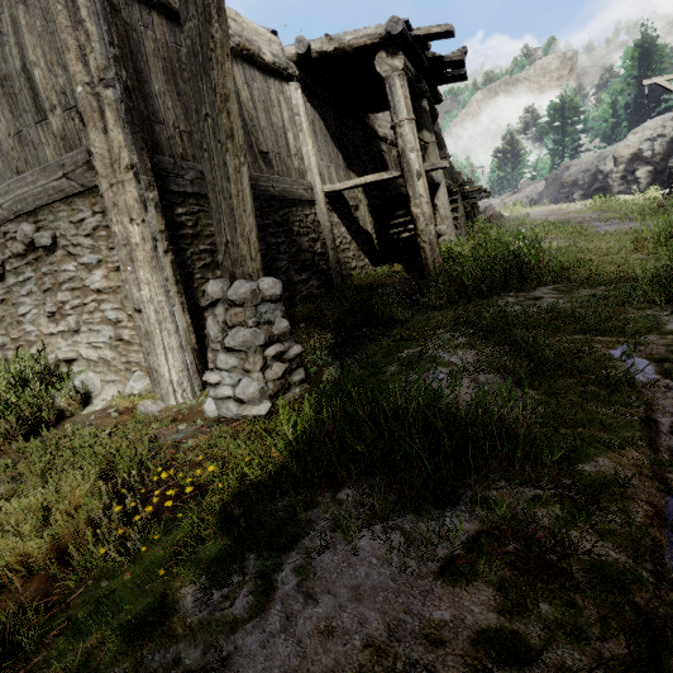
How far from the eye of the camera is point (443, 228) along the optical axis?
9659 millimetres

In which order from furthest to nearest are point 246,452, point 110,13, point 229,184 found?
point 110,13 → point 229,184 → point 246,452

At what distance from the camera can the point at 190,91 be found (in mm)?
5535

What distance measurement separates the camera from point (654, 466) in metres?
2.18

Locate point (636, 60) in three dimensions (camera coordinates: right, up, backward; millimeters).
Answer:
(29174, 26987, -39125)

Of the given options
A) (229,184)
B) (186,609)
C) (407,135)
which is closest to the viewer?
(186,609)

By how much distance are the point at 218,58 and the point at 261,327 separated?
7.66ft

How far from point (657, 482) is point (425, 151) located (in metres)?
9.33

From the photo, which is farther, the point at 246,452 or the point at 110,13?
the point at 110,13

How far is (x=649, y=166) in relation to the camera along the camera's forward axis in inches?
878

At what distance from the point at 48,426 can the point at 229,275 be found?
9.03ft

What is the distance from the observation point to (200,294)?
514 cm

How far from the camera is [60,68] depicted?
13.7ft

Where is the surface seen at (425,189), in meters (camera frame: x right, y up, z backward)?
(1.74, 2.91, -7.90)

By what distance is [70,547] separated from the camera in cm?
221

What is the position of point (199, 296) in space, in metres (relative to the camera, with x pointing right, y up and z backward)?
(-1.76, 0.52, -5.12)

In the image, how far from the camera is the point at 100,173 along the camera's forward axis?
4085 millimetres

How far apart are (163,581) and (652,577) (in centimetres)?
214

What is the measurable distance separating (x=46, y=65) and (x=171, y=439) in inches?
168

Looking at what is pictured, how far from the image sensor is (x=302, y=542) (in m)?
2.03

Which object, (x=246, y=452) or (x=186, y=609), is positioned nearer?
(x=186, y=609)

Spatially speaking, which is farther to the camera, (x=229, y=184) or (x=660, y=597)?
(x=229, y=184)

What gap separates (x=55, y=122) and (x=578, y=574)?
5.93 metres
